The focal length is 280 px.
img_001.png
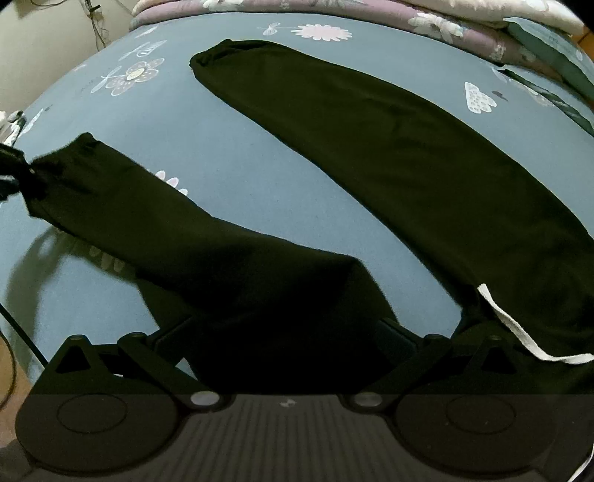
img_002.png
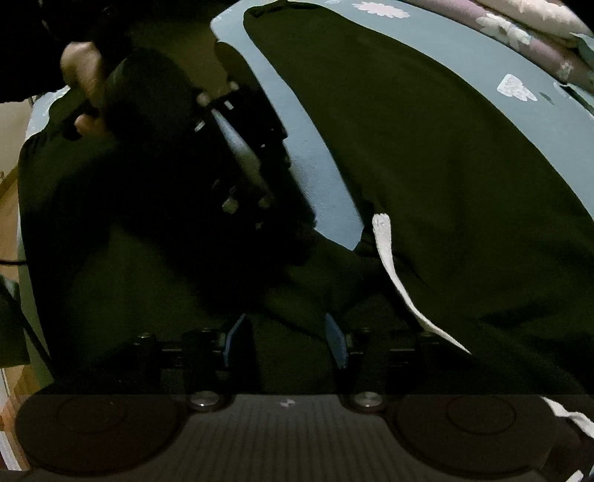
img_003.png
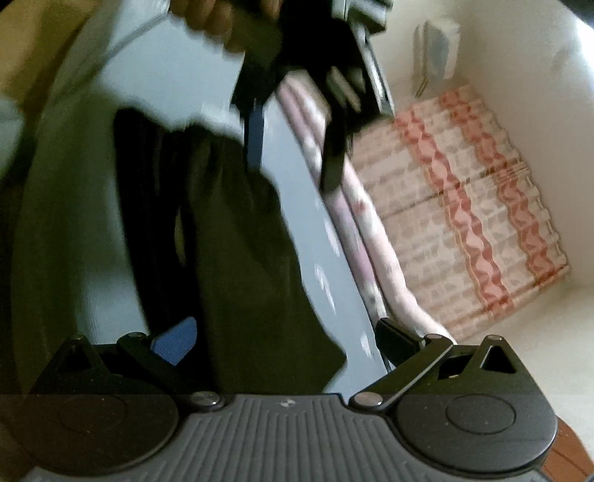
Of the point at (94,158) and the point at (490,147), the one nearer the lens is the point at (94,158).
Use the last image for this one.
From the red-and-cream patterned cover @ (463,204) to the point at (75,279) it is 286 centimeters.
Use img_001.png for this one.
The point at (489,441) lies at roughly 3 centimeters from the camera.
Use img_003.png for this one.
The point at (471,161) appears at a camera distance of 228 centimeters.
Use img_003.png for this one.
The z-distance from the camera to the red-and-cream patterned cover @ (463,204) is 228 centimeters.
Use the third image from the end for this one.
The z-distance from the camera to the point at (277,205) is 26 centimeters.
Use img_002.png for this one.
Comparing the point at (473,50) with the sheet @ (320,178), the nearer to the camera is the sheet @ (320,178).
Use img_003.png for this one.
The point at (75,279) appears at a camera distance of 12 centimeters.
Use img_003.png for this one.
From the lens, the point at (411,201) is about 248 centimeters away.
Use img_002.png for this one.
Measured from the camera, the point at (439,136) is 24 centimeters away.
